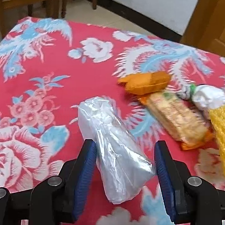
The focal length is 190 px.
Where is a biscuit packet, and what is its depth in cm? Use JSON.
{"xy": [177, 116], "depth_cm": 23.4}
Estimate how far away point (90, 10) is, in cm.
173.4
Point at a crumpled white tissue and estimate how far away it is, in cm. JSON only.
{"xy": [211, 95], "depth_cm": 25.4}
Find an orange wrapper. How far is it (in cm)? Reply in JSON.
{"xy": [144, 82], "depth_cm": 23.1}
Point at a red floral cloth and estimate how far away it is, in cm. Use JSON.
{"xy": [13, 131], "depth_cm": 18.6}
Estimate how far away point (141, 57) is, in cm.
34.2
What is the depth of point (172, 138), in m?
0.233
